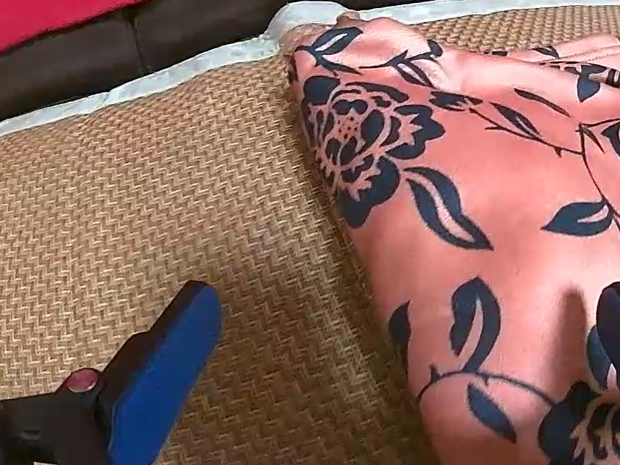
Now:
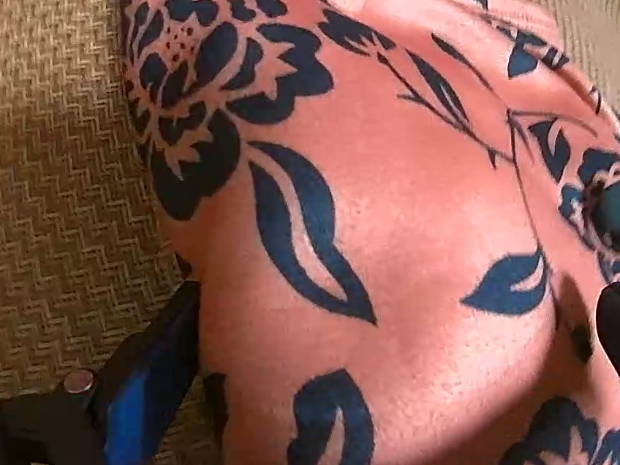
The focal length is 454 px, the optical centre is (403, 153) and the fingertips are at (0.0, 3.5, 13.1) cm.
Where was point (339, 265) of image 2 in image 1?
[466, 223]
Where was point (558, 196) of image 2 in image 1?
out of view
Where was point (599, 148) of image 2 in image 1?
out of view
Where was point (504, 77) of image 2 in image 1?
[576, 102]
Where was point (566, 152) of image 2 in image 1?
out of view
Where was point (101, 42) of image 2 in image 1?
[284, 158]
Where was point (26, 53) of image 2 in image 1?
[228, 176]
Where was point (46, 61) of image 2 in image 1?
[245, 179]
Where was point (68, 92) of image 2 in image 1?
[268, 195]
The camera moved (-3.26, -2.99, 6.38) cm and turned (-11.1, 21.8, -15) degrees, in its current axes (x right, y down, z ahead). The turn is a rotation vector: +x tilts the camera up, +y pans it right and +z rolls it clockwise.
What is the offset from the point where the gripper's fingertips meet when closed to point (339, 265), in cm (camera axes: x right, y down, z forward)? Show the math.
In image 1: (466, 223)
Lens distortion: small
Corrected for the turn = (466, 223) rotated by (11.1, -21.8, 15) degrees = (283, 126)
Parallax in y = 126 - 265 = -139 px
Pixels from centre = 126 - 153 = -27 px
Depth = (focal length * move down - pixels from centre * move ahead) / parallax = (454 * (-2.99) - (-27) * 6.38) / (-139) = (-1357.46 - (-172.26)) / (-139) = -1185.2 / (-139) = 8.5 cm
Right of the camera = (x - centre x) * depth / focal length = (339 - 403) * 8.5 / 454 = -1.2 cm
Down from the camera = (y - centre y) * depth / focal length = (265 - 153) * 8.5 / 454 = 2.1 cm
Offset = (right, down, depth) - fingertips = (-1.2, 2.1, 8.5) - (0.0, 3.5, 13.1) = (-1.2, -1.4, -4.6) cm
Between the fingers? no
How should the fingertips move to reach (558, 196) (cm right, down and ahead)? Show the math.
In image 1: out of view, so can't triangulate
Estimated depth ≈ 15.3 cm
Right of the camera ≈ 5.5 cm
Down from the camera ≈ 1.5 cm
Offset = (right, down, depth) - fingertips = (5.5, 1.5, 15.3) - (0.0, 3.5, 13.1) = (5.5, -2.0, 2.2) cm
Between the fingers? no
